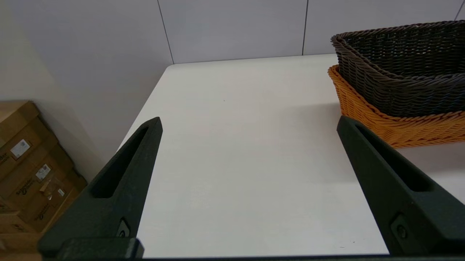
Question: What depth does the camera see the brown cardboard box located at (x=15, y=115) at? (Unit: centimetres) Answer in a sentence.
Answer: Along the camera's viewing axis, the brown cardboard box located at (x=15, y=115) is 81.0 cm out.

